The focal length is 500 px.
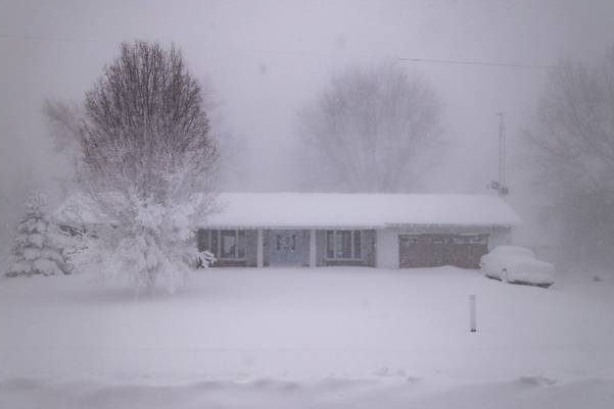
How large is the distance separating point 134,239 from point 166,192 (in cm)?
186

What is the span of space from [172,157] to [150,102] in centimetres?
237

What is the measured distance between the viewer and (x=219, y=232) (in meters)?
26.3

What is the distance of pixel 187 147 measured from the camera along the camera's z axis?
18226 millimetres

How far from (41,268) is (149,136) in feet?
37.4

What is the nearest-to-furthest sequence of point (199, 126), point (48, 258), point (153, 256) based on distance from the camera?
point (153, 256) < point (199, 126) < point (48, 258)

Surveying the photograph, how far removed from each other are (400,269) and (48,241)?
58.4ft

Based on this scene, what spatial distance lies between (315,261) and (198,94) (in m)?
11.4

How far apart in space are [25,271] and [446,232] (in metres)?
21.1

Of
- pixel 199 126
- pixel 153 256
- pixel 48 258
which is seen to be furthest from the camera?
pixel 48 258

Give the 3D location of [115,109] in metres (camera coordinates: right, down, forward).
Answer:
(-6.74, -3.35, 17.52)

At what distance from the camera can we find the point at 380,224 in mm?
25528

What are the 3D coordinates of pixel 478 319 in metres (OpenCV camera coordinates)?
(4.34, 2.92, 12.52)

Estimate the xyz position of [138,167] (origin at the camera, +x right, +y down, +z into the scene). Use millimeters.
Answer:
(-5513, -1202, 16232)

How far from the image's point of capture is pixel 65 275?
24045 mm

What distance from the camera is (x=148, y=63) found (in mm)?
17702

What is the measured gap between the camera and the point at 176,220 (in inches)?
623

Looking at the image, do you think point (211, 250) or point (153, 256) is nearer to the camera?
point (153, 256)

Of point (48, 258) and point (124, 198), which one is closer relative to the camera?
point (124, 198)

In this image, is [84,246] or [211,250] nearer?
[84,246]

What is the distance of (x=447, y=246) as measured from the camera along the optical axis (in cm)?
2651

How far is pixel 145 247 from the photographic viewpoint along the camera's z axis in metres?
15.5

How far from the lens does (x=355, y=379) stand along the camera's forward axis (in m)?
6.75
